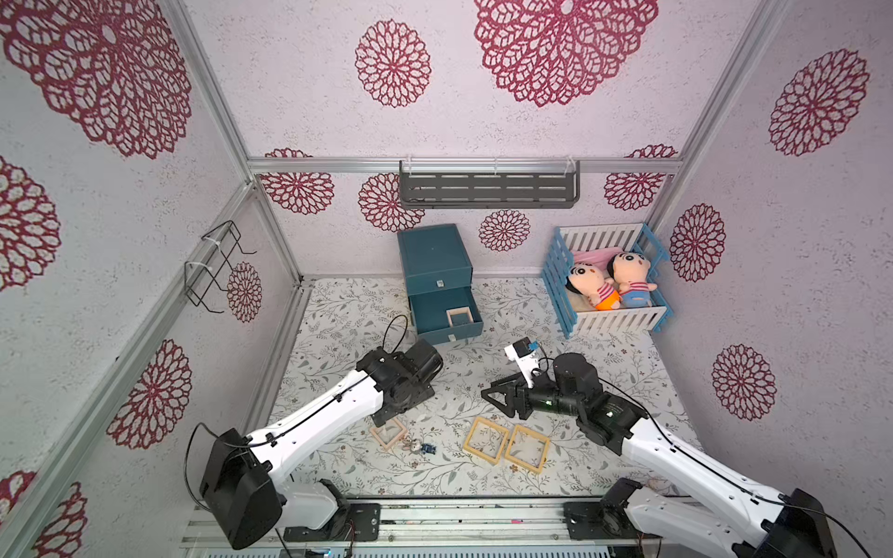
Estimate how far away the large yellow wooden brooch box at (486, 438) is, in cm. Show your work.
Physical size ≈ 9.7 cm
Opposite edges: (468, 430), (504, 447)
Apparent size = √((504 − 468)² + (447 − 430)²) = 40 px
Focal length ≈ 350 px
Depth = focal length × physical size / apparent size = 350 × 9.7 / 40 = 84.9 cm
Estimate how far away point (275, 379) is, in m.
1.00
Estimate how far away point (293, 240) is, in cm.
115.8
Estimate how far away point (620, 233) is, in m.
1.12
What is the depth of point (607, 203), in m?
1.08
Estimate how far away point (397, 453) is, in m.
0.85
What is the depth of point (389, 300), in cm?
118.6
